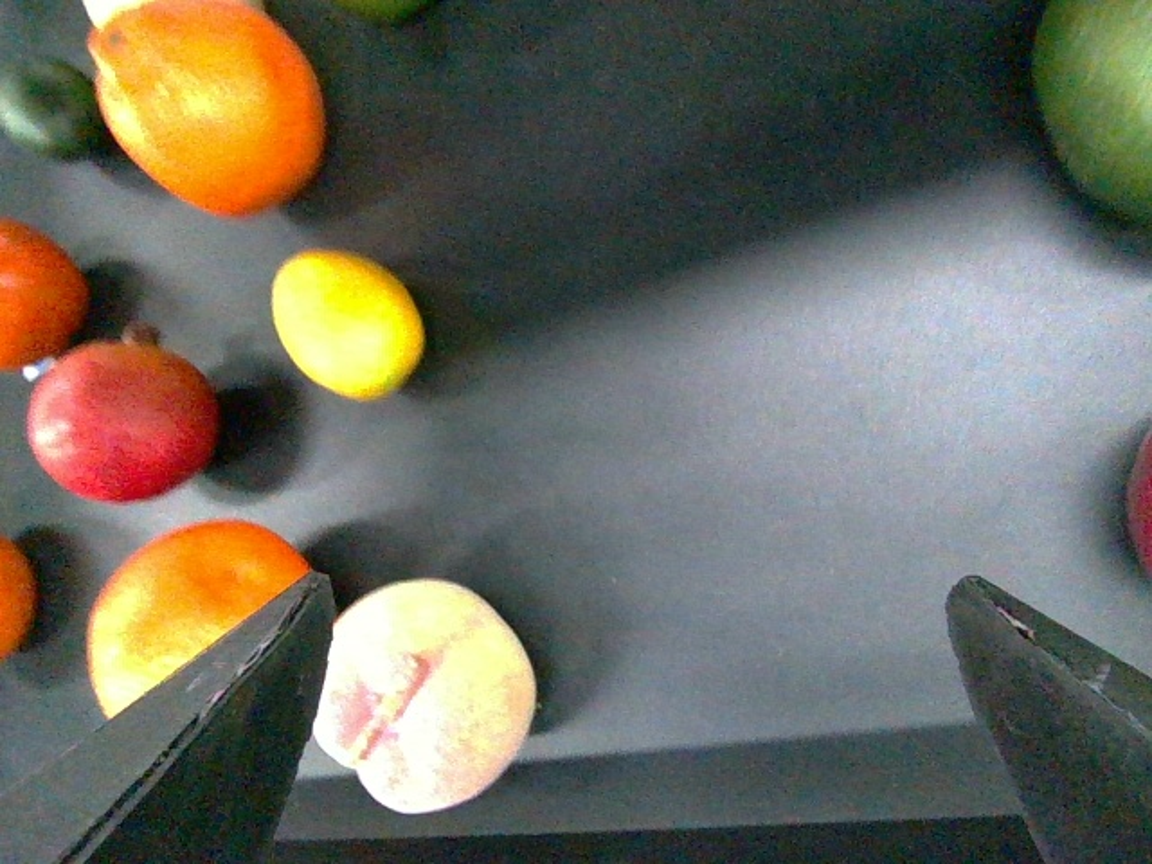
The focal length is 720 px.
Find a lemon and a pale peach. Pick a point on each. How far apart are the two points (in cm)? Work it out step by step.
Lemon: pixel (346, 323), depth ≈ 29.7 cm
Pale peach: pixel (427, 692), depth ≈ 24.4 cm
Gap in the image plane ≈ 14.2 cm
Depth gap = 29.7 − 24.4 = 5.3 cm
Straight-line distance = √(gap in the image plane² + depth gap²) = √(14.2² + 5.3²) = 15.2 cm
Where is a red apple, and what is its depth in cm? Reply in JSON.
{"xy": [119, 420], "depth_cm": 32.6}
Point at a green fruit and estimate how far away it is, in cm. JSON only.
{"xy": [1098, 81], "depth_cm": 19.4}
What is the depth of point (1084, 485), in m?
0.221
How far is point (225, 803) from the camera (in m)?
0.075
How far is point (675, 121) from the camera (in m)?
0.295
